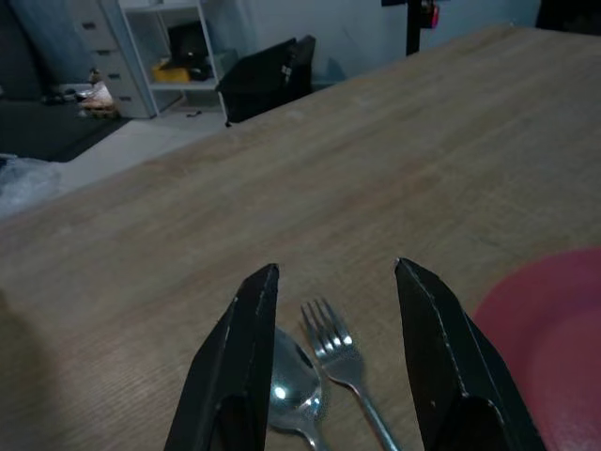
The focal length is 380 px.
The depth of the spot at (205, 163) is 0.41 metres.
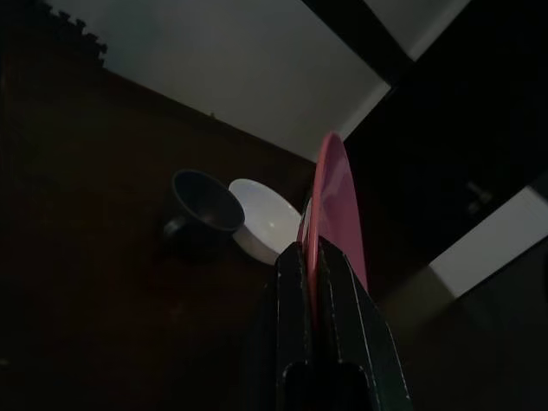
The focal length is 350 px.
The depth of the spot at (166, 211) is 0.36 metres.
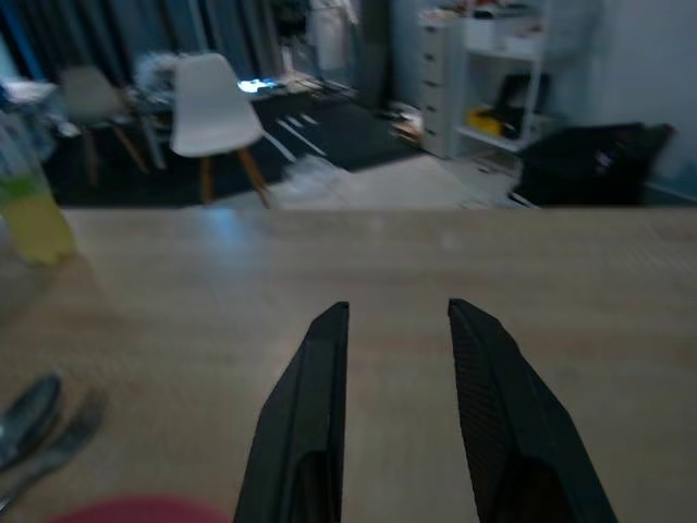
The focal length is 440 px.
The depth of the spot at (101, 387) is 0.32 metres.
